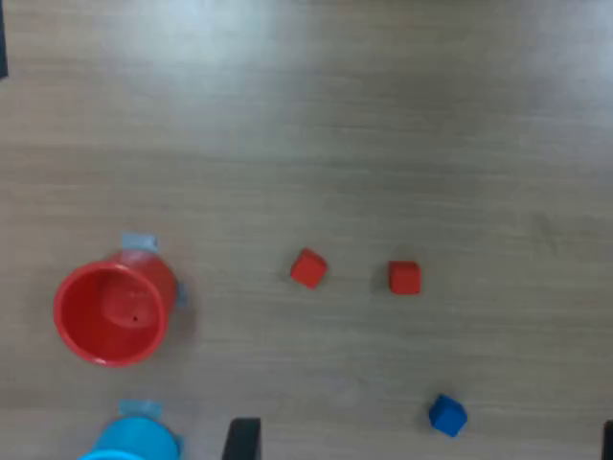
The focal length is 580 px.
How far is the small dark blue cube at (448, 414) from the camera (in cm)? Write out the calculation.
Actual size ~ 3.2 cm
Edge pixels: (439, 430), (456, 402)
Apparent size = sqrt((456 - 439)**2 + (430 - 402)**2) = 33 px
Depth = focal length * actual size / apparent size = 580 * 3.2 / 33 = 56.2 cm
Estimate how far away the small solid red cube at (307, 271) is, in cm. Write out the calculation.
Actual size ~ 3.1 cm
Edge pixels: (300, 282), (318, 255)
Apparent size = sqrt((318 - 300)**2 + (282 - 255)**2) = 32 px
Depth = focal length * actual size / apparent size = 580 * 3.1 / 32 = 56.2 cm
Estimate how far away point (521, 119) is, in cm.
52.4
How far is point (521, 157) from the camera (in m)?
0.533
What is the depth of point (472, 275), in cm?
56.0
